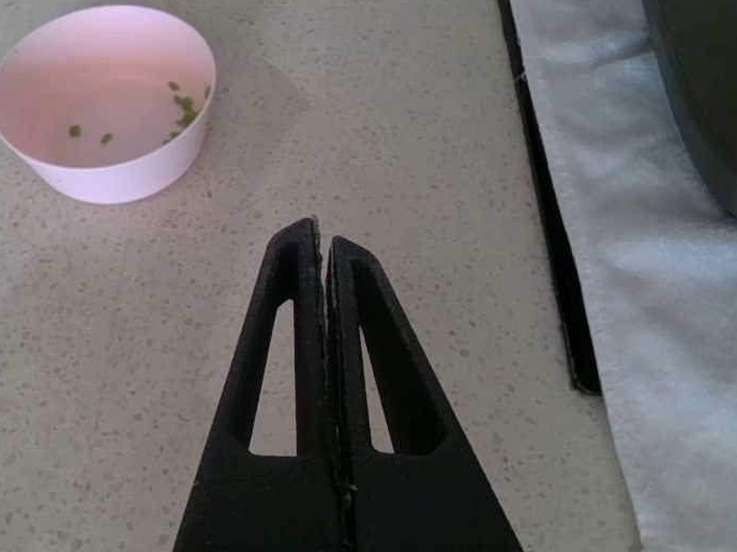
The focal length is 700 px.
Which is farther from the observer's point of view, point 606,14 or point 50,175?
point 606,14

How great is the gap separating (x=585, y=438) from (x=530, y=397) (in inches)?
1.09

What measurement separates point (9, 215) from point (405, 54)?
257 millimetres

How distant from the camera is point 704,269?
368mm

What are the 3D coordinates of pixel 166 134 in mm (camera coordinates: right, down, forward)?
(-113, -79, 378)

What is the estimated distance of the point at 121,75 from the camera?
15.26 inches

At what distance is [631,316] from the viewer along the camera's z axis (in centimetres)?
34.9

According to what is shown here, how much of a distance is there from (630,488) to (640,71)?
0.797 feet

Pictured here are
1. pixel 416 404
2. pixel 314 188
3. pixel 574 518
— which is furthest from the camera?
pixel 314 188

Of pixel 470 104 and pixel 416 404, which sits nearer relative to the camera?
pixel 416 404

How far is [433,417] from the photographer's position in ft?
0.309

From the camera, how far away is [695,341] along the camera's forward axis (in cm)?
34.7

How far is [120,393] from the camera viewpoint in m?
0.304

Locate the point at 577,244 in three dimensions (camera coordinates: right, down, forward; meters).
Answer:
(0.101, -0.015, 0.367)

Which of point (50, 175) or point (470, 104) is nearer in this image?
point (50, 175)

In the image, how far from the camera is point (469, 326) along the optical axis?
1.133 ft

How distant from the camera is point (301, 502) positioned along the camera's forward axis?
7.9 cm

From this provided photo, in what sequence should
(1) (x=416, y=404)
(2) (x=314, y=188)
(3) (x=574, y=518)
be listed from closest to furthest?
(1) (x=416, y=404), (3) (x=574, y=518), (2) (x=314, y=188)

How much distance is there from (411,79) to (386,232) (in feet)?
0.381

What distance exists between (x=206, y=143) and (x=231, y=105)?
0.034 metres

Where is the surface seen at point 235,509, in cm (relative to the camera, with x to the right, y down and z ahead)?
(-1.5, 2.6, 7.6)

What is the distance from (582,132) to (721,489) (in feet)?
0.633

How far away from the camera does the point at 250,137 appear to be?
39.4cm
